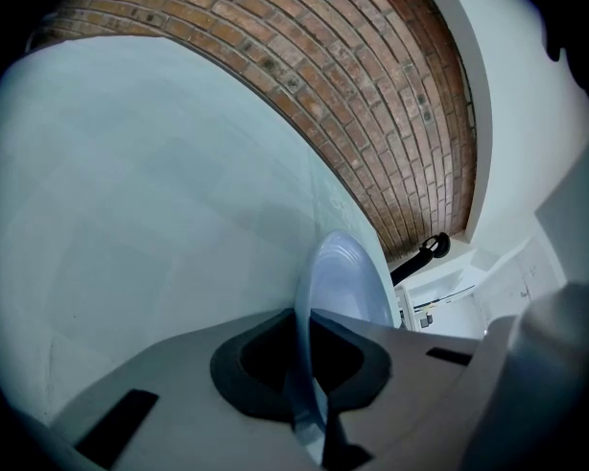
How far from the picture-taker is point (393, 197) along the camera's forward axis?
0.638 metres

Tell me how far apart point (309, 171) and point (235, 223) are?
0.240m

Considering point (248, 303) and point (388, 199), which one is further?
point (388, 199)

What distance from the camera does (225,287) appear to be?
90 millimetres

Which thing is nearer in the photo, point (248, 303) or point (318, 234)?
point (248, 303)

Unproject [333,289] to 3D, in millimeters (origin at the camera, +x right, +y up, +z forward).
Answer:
(47, -65, 165)

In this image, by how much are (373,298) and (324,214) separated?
0.173 meters

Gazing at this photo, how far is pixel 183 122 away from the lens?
10.5 cm

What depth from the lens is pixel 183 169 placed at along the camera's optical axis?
9.4 centimetres

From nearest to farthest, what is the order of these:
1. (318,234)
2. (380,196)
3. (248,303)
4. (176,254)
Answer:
(176,254) < (248,303) < (318,234) < (380,196)

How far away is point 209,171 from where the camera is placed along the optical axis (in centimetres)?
11.3

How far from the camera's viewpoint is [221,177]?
12.1 cm

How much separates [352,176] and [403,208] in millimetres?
396

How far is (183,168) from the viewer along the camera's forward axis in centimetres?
9.5

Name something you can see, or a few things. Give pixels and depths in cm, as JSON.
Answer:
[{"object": "plate", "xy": [348, 277], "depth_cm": 19.6}]

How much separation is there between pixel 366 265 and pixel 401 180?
0.604m

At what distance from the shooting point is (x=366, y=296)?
21.4cm

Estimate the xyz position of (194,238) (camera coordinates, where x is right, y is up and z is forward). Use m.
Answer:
(-0.067, -0.002, 0.086)
